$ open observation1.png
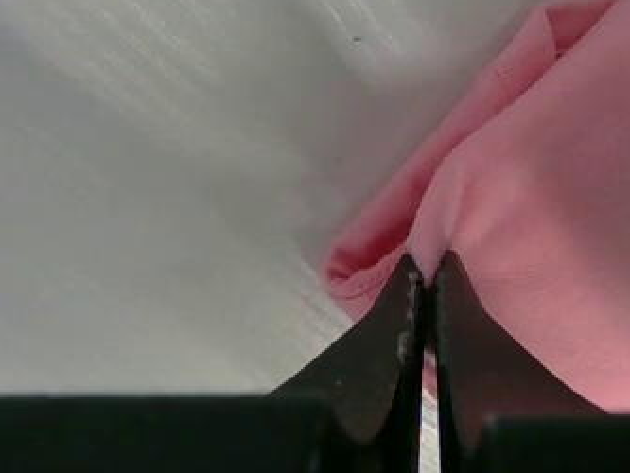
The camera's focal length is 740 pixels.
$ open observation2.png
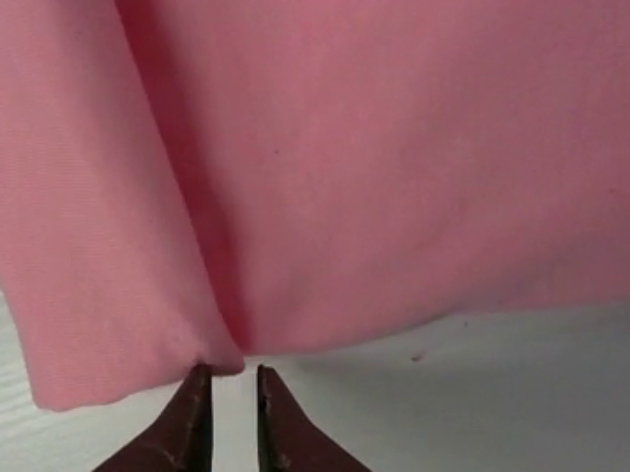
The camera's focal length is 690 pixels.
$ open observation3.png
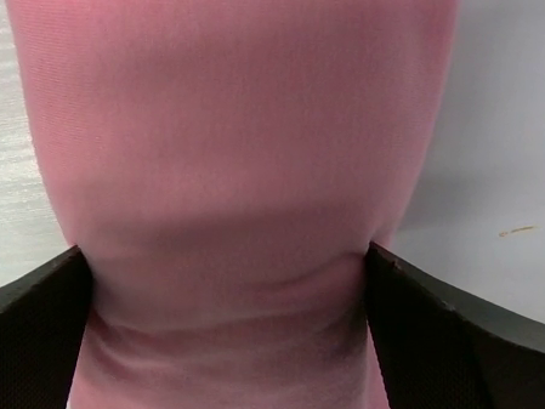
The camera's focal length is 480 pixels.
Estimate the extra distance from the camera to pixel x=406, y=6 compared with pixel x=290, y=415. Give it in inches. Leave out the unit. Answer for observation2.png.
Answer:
0.8
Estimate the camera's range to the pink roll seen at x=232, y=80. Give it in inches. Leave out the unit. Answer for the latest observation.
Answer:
3.9
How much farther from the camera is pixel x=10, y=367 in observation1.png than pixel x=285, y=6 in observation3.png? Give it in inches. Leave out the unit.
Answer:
2.6
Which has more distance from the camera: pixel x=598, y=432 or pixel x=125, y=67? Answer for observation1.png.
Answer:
pixel x=125, y=67
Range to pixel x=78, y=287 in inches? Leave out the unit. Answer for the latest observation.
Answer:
5.0
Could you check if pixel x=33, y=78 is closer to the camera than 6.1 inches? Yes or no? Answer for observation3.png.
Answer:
yes
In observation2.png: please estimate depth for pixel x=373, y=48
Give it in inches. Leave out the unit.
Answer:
5.4
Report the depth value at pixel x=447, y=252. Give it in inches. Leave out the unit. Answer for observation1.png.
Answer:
5.8
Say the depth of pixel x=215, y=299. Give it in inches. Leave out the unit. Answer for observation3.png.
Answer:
4.6
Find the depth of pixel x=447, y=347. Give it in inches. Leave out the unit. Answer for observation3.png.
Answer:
3.7
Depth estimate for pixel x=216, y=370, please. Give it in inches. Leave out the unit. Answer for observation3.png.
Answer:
5.0
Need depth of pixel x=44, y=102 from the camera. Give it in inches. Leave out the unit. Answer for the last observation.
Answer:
4.0
